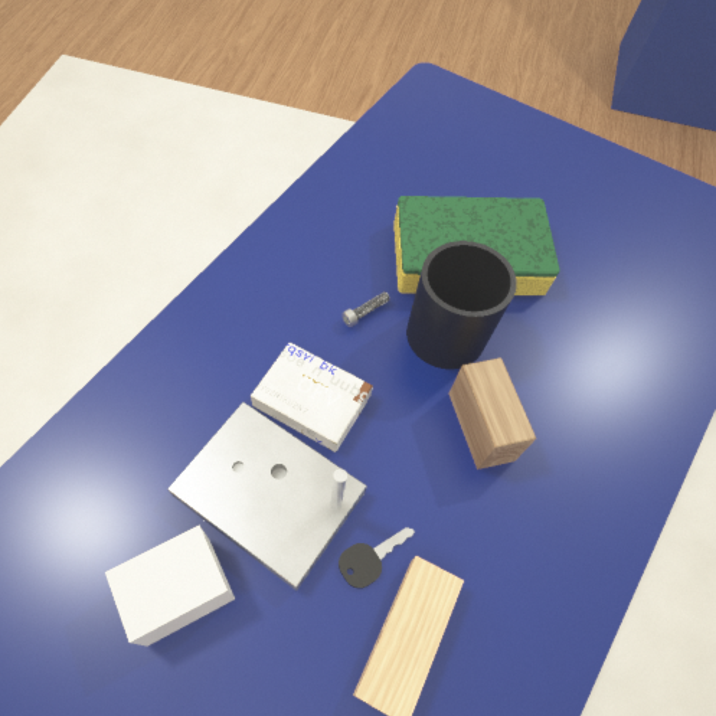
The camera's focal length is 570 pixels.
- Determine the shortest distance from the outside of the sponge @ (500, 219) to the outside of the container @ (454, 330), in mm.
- 6 millimetres.
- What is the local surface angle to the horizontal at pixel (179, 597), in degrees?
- 0°.
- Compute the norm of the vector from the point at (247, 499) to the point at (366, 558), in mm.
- 78 millimetres.
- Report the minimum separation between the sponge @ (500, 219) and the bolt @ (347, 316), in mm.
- 13 millimetres.
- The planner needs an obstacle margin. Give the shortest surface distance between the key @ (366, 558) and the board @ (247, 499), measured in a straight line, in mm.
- 9 millimetres.
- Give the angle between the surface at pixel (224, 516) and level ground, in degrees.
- 0°.
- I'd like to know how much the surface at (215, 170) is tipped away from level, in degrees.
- 0°.
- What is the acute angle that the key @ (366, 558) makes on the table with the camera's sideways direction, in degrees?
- 34°.
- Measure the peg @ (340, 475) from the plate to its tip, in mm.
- 53 millimetres.
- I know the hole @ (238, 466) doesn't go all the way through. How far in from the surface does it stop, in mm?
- 4 millimetres.
